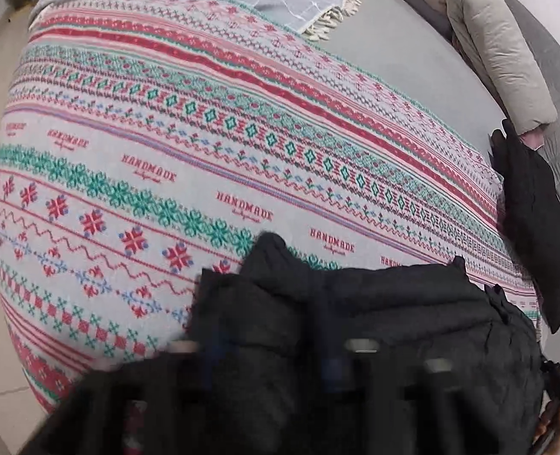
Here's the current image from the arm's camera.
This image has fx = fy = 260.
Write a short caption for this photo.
Dark fabric items lie on and beside a colorful patterned cloth printed with the word "HANDMADE".

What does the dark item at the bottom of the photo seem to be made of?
It seems to be made of a soft, dark fabric.

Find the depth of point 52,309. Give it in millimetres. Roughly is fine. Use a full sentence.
The z-distance from the camera to point 52,309 is 95 mm.

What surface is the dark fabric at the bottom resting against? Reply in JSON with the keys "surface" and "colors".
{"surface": "patterned cloth", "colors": ["white", "red", "green", "blue"]}

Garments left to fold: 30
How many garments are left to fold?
There are 30 garments left to fold.

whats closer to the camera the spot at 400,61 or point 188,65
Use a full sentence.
Between the spot at 400,61 and point 188,65, the one that comes first in depth is point 188,65.

